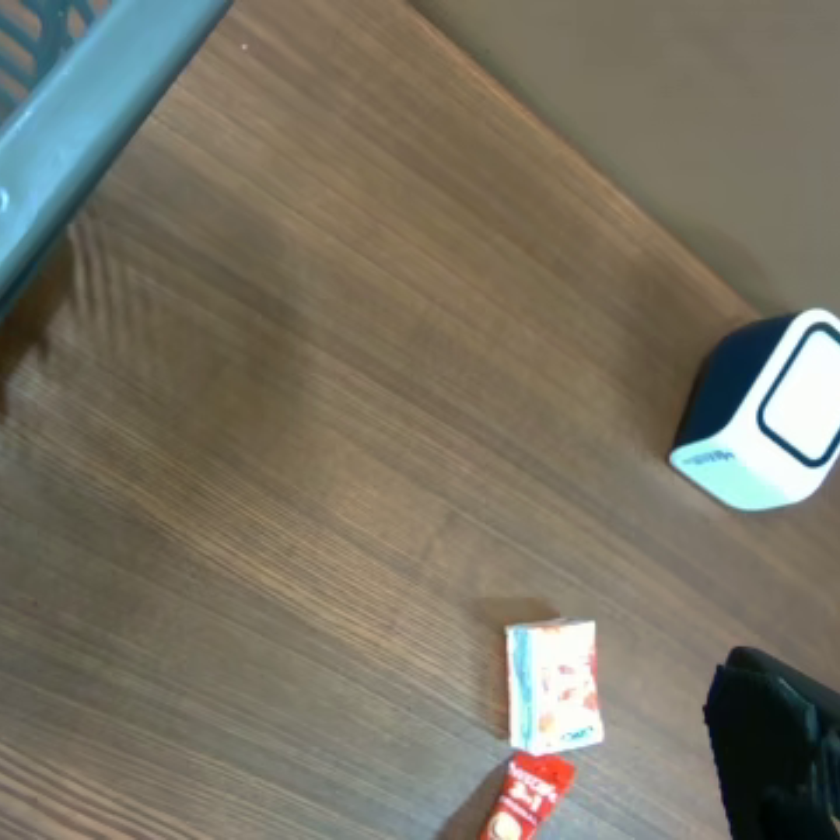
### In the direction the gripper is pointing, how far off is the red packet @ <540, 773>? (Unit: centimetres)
23.7 centimetres

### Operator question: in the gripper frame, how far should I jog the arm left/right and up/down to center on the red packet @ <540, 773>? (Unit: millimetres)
right by 118 millimetres; down by 309 millimetres

